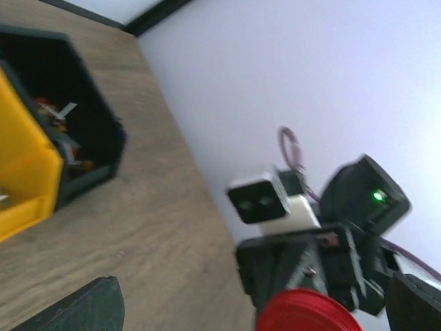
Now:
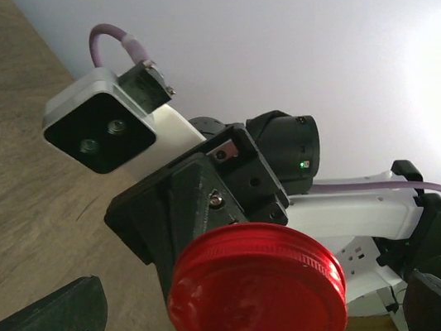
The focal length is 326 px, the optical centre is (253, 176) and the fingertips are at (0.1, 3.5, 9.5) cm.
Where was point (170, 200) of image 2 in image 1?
[280, 258]
